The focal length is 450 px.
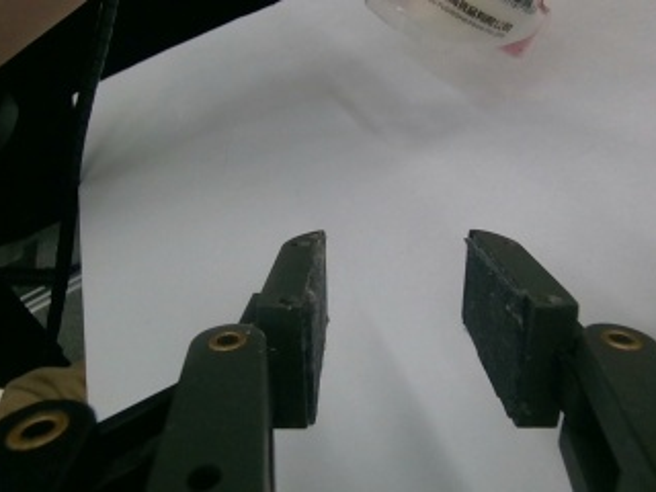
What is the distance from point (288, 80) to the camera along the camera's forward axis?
0.357 meters

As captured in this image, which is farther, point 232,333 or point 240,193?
point 240,193

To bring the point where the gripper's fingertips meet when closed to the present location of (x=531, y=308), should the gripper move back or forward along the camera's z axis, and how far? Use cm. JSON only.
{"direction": "back", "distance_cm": 4.1}

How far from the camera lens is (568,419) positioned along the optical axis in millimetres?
68

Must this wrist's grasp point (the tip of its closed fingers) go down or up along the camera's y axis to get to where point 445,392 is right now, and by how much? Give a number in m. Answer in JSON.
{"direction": "down", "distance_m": 0.048}

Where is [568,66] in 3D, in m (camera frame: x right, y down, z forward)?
(0.151, -0.113, 0.268)

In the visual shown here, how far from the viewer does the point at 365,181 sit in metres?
0.259

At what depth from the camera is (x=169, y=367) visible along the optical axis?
0.722 feet

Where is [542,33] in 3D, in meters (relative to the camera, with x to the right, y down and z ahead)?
(0.148, -0.147, 0.296)

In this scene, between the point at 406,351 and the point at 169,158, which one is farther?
the point at 169,158

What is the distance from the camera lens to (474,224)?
21.6 cm

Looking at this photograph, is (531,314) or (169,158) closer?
(531,314)

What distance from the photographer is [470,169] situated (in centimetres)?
24.0

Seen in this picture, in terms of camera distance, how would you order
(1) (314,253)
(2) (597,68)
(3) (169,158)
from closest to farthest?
1. (1) (314,253)
2. (2) (597,68)
3. (3) (169,158)

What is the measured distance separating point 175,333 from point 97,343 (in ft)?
0.158

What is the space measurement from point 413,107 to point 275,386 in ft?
0.814

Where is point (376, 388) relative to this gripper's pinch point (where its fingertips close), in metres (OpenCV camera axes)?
(0.002, 0.050, 0.069)

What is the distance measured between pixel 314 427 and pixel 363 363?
0.032 m

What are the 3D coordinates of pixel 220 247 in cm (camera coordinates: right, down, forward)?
(-6.2, 0.1, 26.3)

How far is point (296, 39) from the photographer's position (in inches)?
15.58

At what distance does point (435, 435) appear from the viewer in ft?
0.530

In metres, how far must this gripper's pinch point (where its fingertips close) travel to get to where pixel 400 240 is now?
0.115

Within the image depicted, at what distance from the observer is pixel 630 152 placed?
0.213 m

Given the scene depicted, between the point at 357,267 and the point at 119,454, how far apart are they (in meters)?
0.163

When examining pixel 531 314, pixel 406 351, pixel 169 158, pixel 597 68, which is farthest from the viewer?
pixel 169 158

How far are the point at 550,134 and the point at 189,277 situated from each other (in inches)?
8.53
